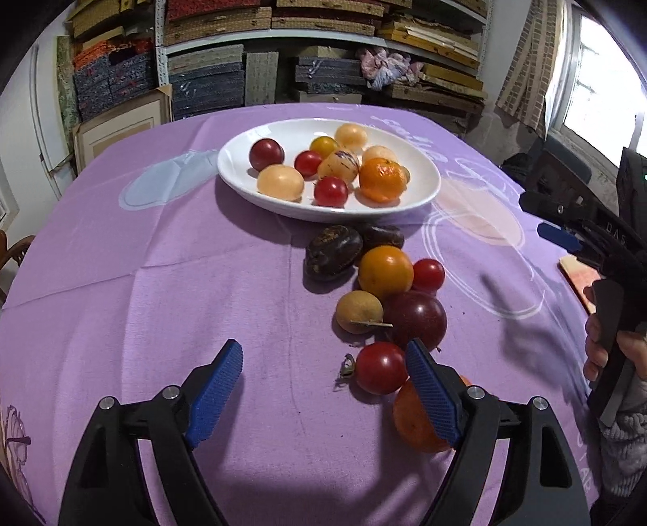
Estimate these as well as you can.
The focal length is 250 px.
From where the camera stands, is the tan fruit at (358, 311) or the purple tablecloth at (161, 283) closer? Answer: the tan fruit
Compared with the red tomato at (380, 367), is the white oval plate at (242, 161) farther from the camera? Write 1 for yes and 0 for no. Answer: 1
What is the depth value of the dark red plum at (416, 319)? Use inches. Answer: approximately 5.1 in
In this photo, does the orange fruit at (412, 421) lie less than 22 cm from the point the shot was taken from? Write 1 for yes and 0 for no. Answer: 1
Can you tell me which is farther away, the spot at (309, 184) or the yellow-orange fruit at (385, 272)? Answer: the spot at (309, 184)
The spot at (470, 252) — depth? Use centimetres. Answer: approximately 22.1 cm
